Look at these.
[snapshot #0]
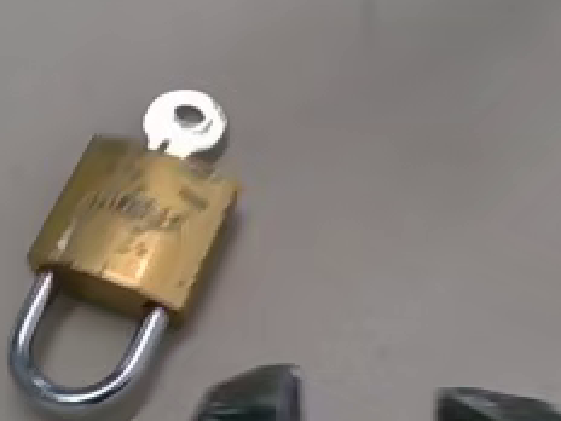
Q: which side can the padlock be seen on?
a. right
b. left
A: b
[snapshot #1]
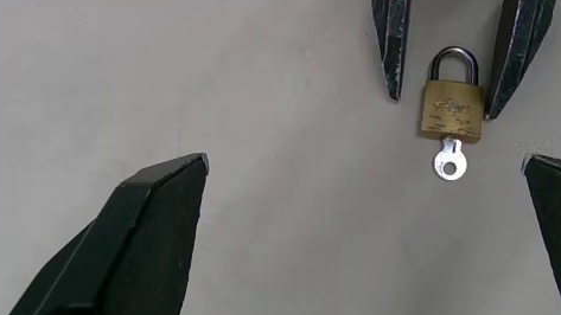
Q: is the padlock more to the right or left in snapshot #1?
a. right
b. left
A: a
